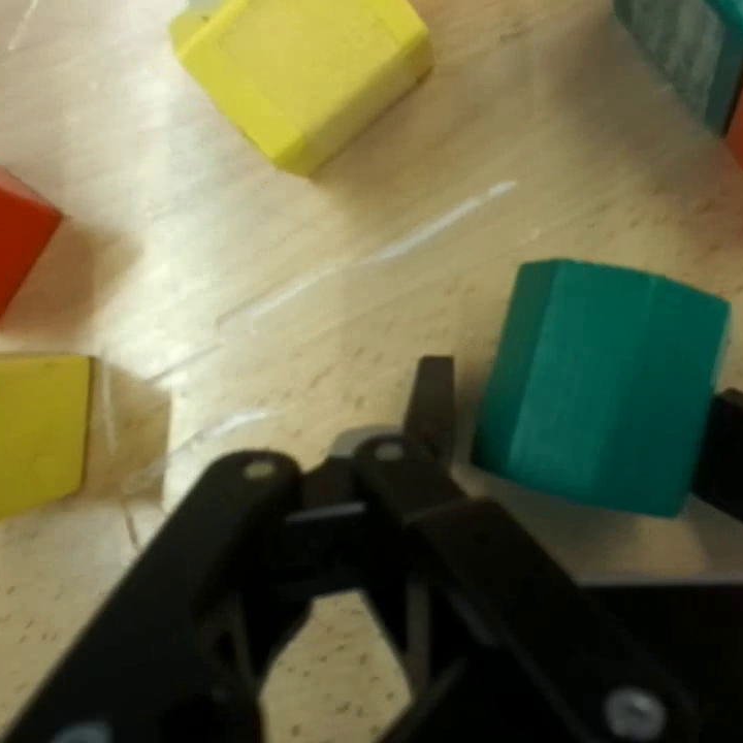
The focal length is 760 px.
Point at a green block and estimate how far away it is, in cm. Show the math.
Pixel: (600, 390)
Edge pixels: (572, 499), (630, 269)
Apparent span = √((630 − 572)² + (499 − 269)²) = 237 px
Real span ≈ 4.2 cm
Distance = focal length × real span ÷ apparent span = 760 × 4.2 ÷ 237 = 13.5 cm
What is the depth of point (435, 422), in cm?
13.8
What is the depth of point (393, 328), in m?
0.183
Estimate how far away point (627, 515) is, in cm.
16.4
